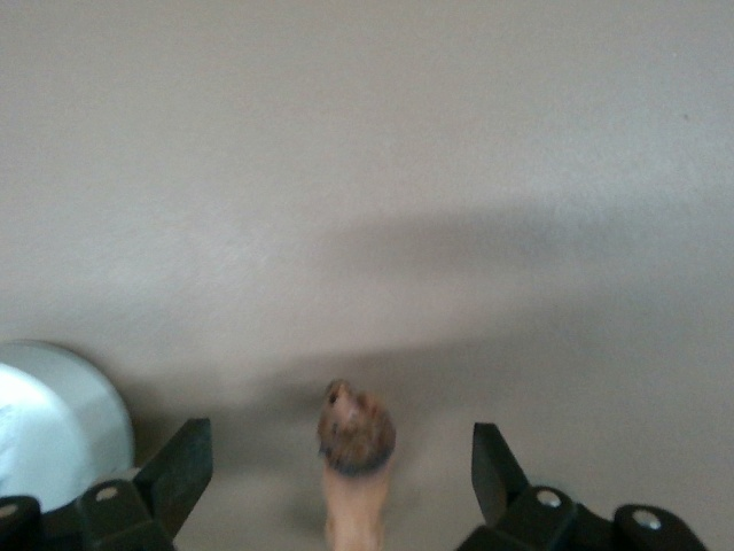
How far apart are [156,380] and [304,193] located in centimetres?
13.0

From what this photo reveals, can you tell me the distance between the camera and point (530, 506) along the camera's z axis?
10.2 cm

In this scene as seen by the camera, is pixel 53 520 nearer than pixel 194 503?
Yes

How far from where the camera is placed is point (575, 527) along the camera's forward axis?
3.86 inches

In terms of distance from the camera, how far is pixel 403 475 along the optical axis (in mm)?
250

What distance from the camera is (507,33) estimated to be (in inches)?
9.18

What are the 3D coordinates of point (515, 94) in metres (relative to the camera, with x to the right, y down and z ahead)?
(0.077, -0.099, 0.235)

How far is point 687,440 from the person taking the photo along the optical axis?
25.3cm

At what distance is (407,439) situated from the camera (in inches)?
9.77

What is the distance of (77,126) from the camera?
23.0 centimetres

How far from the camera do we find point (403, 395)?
0.808 feet

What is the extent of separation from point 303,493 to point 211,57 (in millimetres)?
240

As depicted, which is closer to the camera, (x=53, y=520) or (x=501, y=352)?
(x=53, y=520)

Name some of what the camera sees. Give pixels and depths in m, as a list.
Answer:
- lion (357, 431): 0.183 m

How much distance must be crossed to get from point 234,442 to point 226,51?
0.210 metres

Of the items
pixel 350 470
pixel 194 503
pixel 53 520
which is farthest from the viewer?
pixel 350 470

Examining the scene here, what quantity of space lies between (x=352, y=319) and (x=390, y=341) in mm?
24

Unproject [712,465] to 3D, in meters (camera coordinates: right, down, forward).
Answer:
(0.197, 0.107, 0.255)
